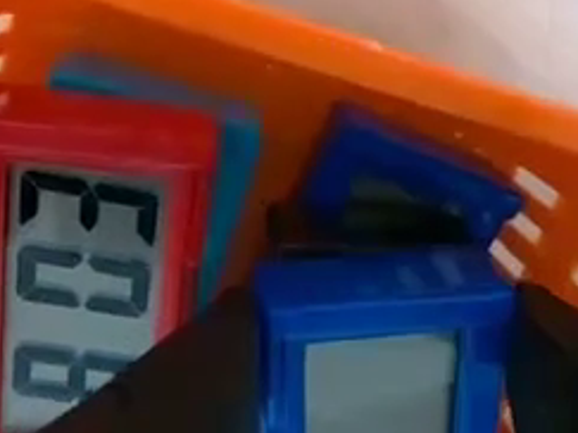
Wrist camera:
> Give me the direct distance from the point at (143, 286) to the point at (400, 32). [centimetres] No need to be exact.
7 cm
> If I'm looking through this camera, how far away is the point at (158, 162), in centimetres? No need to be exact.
10 cm
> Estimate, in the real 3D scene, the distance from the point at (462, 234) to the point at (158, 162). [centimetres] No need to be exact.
5 cm
